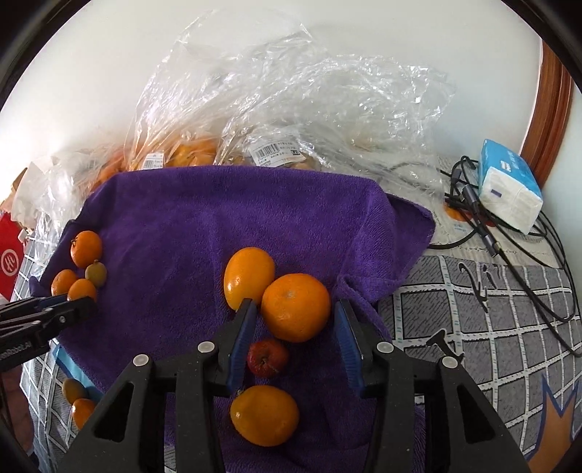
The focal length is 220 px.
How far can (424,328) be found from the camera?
12.5 cm

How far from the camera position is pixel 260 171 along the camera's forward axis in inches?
7.37

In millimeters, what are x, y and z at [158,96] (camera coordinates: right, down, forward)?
(-196, -217, 223)

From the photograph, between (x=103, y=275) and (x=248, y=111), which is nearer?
(x=103, y=275)

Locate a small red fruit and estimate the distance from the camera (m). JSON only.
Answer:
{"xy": [268, 357], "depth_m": 0.107}

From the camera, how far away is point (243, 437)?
0.089m

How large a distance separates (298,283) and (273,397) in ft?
0.200

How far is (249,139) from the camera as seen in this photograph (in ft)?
0.704

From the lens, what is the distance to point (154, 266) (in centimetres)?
16.7

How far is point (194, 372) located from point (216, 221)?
15.2cm

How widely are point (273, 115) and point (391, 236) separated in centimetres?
19.1

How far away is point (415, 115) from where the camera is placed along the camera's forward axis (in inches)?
7.49

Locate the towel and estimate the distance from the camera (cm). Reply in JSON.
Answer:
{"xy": [218, 218], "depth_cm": 19.4}

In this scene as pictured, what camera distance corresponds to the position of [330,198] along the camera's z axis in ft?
0.581

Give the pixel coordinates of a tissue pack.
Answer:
[509,189]

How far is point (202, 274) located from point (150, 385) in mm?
111

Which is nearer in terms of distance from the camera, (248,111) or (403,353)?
(403,353)

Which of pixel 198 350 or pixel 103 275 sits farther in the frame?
pixel 103 275

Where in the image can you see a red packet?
(9,262)

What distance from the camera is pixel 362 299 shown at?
0.111 meters

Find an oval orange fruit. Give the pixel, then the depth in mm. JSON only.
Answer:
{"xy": [249, 277], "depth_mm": 129}

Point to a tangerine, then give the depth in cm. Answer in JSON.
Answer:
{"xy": [295, 320], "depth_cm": 10.9}

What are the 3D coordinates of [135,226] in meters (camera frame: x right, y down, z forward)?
(-0.176, -0.024, 0.201)
